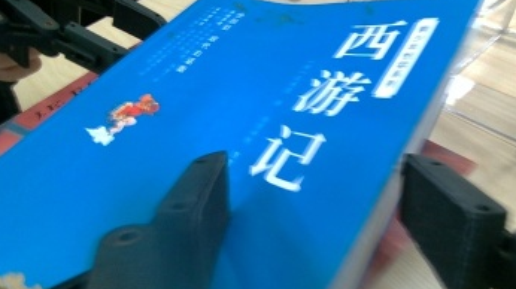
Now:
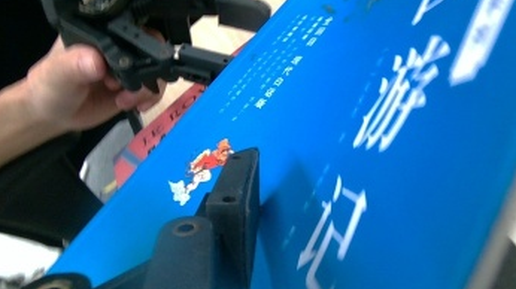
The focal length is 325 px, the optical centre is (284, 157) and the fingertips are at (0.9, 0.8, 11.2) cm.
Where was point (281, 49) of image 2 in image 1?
[198, 30]
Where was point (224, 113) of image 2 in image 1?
[144, 76]
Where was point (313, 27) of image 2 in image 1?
[227, 17]
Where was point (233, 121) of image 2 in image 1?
[155, 81]
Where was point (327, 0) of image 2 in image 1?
out of view
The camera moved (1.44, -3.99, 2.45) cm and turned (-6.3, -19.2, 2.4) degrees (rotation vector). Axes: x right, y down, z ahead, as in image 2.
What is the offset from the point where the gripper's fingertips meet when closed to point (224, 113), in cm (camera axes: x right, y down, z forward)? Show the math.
Same point in image 1: (144, 76)
Lens distortion: small
With the camera's turn undone = (144, 76) rotated by (6.3, 19.2, -2.4) degrees = (255, 49)
Shift in y = 49 - 113 = -64 px
Pixels from centre = 49 - 157 = -108 px
Depth = (focal length * move down - pixels from centre * move ahead) / shift = (325 * (-3.99) - (-108) * 2.45) / (-64) = (-1296.75 - (-264.6)) / (-64) = -1032.15 / (-64) = 16.1 cm
Right of the camera = (x - centre x) * depth / focal length = (224 - 284) * 16.1 / 325 = -3.0 cm
Down from the camera = (y - centre y) * depth / focal length = (113 - 157) * 16.1 / 325 = -2.2 cm
From the fingertips = (right, down, depth) - fingertips = (-3.0, -2.2, 16.1) - (0.9, 0.8, 11.2) = (-3.9, -3.0, 4.9) cm
Would the fingertips close on that exact spot? no
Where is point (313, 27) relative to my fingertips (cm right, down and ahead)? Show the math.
Same point in image 1: (227, 17)
Lens distortion: small
With the camera's turn undone = (227, 17) rotated by (6.3, 19.2, -2.4) degrees = (330, -27)
Shift in y = -27 - 27 = -54 px
Pixels from centre = -27 - 157 = -184 px
Depth = (focal length * move down - pixels from centre * move ahead) / shift = (325 * (-3.99) - (-184) * 2.45) / (-54) = (-1296.75 - (-450.8)) / (-54) = -845.95 / (-54) = 15.7 cm
Right of the camera = (x - centre x) * depth / focal length = (313 - 284) * 15.7 / 325 = 1.4 cm
Down from the camera = (y - centre y) * depth / focal length = (27 - 157) * 15.7 / 325 = -6.3 cm
From the fingertips = (right, down, depth) - fingertips = (1.4, -6.3, 15.7) - (0.9, 0.8, 11.2) = (0.5, -7.1, 4.5) cm
Would the fingertips close on that exact spot? no
